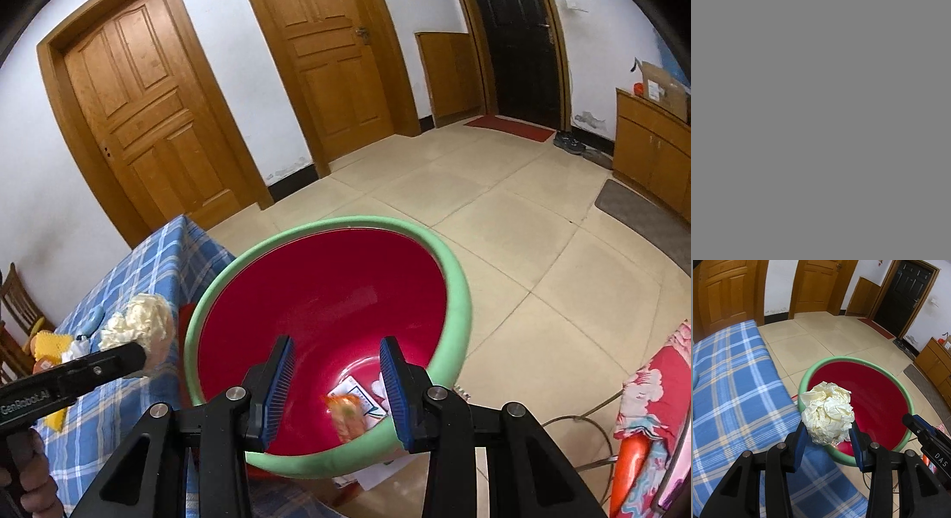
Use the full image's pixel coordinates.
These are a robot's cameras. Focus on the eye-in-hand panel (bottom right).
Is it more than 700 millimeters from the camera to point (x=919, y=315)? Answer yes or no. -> yes
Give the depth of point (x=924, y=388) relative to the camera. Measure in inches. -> 47.6 inches
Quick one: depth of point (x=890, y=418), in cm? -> 26.6 centimeters
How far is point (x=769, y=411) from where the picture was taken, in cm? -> 15.1 centimeters
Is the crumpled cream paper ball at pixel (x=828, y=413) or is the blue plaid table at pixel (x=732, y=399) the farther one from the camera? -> the blue plaid table
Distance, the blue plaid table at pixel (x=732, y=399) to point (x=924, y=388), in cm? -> 183.3 centimeters
